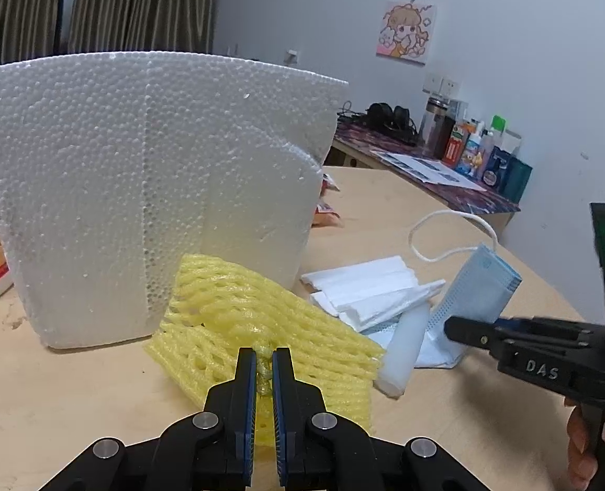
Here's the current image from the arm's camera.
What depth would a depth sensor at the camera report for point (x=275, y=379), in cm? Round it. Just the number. 10
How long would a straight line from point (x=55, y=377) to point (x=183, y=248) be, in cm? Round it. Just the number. 11
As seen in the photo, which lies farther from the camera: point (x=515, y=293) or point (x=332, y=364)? point (x=515, y=293)
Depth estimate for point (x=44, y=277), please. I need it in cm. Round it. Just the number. 12
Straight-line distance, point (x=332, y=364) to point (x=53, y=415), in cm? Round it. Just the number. 15
